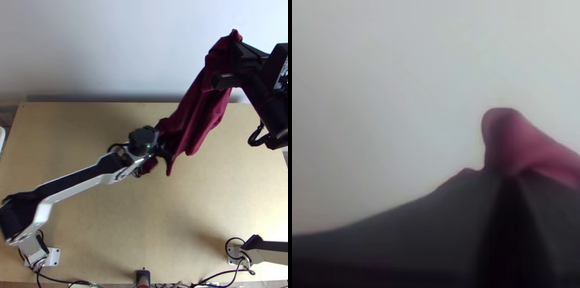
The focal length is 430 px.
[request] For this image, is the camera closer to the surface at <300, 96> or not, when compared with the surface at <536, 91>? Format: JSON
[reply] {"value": false}
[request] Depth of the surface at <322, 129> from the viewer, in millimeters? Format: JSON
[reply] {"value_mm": 737}
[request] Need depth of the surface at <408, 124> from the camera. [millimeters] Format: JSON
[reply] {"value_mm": 652}
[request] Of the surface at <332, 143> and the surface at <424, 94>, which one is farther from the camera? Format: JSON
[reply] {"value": "surface at <332, 143>"}
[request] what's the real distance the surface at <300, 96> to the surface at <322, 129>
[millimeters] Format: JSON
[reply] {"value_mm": 73}
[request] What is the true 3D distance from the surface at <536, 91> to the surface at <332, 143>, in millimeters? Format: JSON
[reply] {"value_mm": 375}
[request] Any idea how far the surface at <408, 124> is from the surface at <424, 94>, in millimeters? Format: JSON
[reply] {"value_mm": 58}
